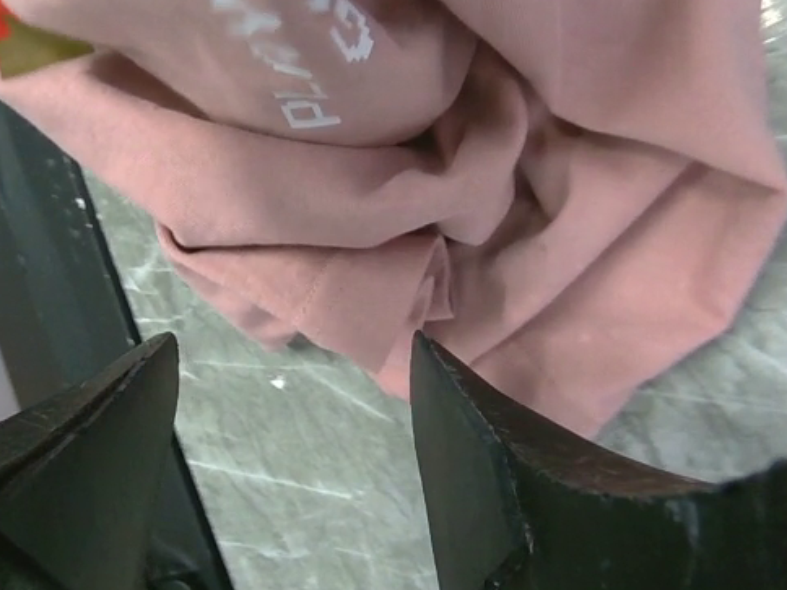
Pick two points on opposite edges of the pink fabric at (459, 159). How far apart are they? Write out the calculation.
Real size ≈ 18.2 cm
Opposite edges: (77, 159), (779, 159)
Size in pixels = 779 − 77 = 702 px
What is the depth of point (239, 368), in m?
0.289
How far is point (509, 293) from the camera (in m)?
0.196
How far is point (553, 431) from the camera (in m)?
0.090
